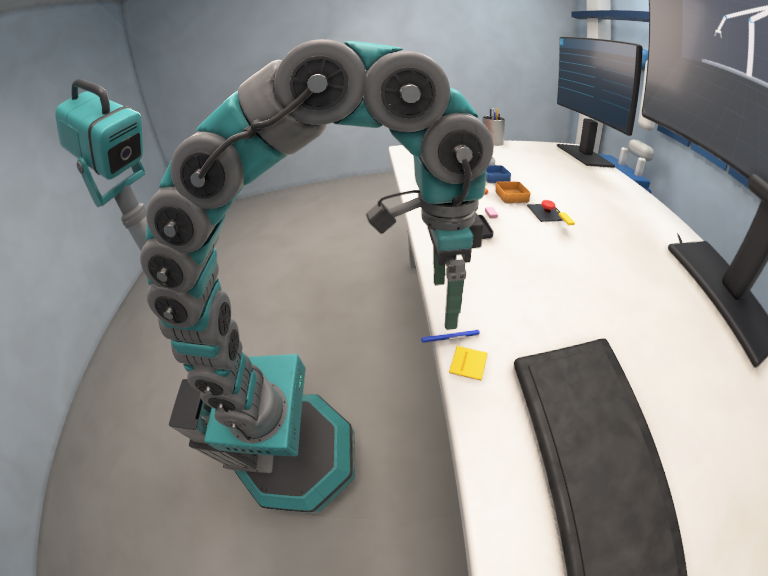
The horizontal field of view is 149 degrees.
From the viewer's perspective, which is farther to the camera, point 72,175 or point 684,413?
point 72,175

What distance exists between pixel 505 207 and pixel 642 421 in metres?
0.671

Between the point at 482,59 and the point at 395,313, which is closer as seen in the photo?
the point at 395,313

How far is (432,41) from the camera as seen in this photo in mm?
1981

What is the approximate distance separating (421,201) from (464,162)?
0.263 ft

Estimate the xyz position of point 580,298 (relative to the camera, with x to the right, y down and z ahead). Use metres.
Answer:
(0.410, 0.022, 0.521)

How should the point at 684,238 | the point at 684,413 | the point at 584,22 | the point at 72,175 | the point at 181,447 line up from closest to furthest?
the point at 684,413 < the point at 684,238 < the point at 181,447 < the point at 72,175 < the point at 584,22

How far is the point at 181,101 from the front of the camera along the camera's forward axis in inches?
81.99

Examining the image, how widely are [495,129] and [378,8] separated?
6.134ft

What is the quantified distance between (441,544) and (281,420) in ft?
2.316

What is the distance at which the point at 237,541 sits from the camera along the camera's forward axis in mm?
732

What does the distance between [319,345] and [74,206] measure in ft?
7.608

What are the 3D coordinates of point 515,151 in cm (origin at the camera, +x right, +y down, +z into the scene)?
(60.7, -63.0, 116.9)

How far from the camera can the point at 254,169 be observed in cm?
23.7

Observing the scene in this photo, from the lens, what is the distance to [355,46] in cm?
17.6

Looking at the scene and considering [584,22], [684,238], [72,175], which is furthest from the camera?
[584,22]

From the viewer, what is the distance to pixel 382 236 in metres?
2.029

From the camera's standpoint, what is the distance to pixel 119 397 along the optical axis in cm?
120.9

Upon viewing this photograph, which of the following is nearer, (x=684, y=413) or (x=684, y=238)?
(x=684, y=413)

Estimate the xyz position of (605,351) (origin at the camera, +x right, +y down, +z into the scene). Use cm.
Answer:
(38.3, 11.0, 40.1)

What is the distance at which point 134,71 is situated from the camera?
1.681 metres

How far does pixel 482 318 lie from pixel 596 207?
2.176 feet

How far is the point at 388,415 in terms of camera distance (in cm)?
111.5
